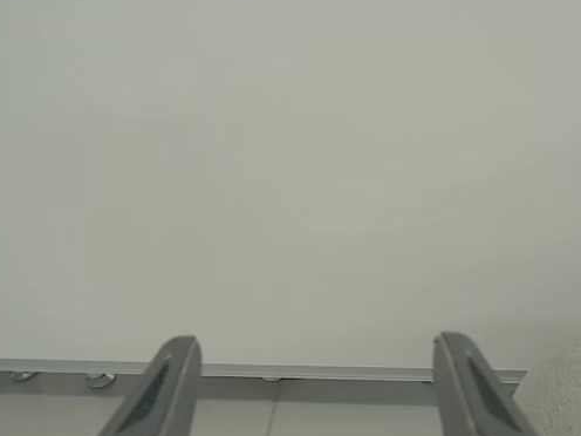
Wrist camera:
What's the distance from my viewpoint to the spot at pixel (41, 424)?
752 mm.
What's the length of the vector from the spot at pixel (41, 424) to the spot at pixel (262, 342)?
329 mm.
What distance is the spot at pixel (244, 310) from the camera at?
684 mm.
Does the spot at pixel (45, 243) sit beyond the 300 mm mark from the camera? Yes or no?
Yes.
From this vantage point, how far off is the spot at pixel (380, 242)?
626 mm.
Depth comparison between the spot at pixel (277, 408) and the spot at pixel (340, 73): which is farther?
The spot at pixel (277, 408).
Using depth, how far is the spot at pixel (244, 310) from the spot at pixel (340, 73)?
294 mm.
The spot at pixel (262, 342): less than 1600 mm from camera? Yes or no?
Yes.
